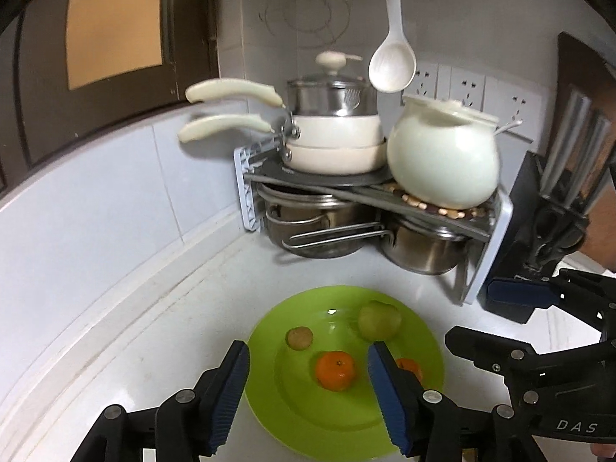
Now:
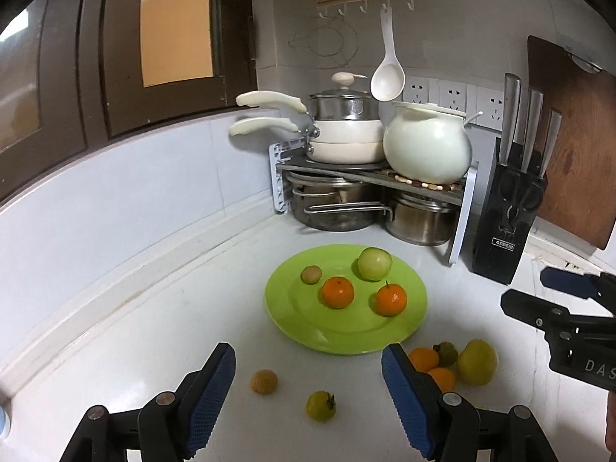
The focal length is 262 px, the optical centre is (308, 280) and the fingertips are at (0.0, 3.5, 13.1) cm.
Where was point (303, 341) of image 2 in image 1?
[299, 448]
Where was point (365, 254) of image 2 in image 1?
[368, 311]
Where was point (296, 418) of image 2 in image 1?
out of view
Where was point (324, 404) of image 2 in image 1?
out of view
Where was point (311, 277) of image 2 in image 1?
[300, 344]
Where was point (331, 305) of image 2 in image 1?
[329, 387]
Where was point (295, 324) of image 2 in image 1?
[286, 422]
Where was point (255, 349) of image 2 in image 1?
[241, 453]
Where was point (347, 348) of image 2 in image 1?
[354, 456]
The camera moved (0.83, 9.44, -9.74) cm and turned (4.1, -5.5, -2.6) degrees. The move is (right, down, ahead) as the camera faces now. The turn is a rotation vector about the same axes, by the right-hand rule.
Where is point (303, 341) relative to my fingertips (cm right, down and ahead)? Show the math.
In image 1: (299, 448)
Lens distortion: too large to triangulate
Estimated depth ~ 28.3 cm
Right of the camera = (x - centre x) * depth / focal length = (303 - 308) * 28.3 / 262 = -0.5 cm
Down from the camera = (y - centre y) * depth / focal length = (341 - 280) * 28.3 / 262 = 6.6 cm
From the fingertips = (right, down, depth) - fingertips = (-0.5, 6.6, 28.3) - (0.0, 3.5, 13.1) = (-0.5, 3.1, 15.2) cm
Is that point where the fingertips would close? no
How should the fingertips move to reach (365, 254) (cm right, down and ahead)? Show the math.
In image 1: (368, 311)
Lens distortion: small
Without the rotation = (368, 311) rotated by (-4.1, 5.5, 2.6) degrees = (394, 335)
Parallax in y = 335 - 254 = 81 px
Pixels from centre = 335 - 280 = 55 px
Depth = (focal length * move down - pixels from centre * move ahead) / parallax = (262 * 9.44 - 55 * (-9.74)) / 81 = (2473.28 - (-535.7)) / 81 = 3008.98 / 81 = 37.1 cm
Right of the camera = (x - centre x) * depth / focal length = (365 - 308) * 37.1 / 262 = 8.1 cm
Down from the camera = (y - centre y) * depth / focal length = (254 - 280) * 37.1 / 262 = -3.7 cm
From the fingertips = (right, down, depth) - fingertips = (8.1, -3.7, 37.1) - (0.0, 3.5, 13.1) = (8.1, -7.2, 24.0) cm
Is that point where the fingertips would close? no
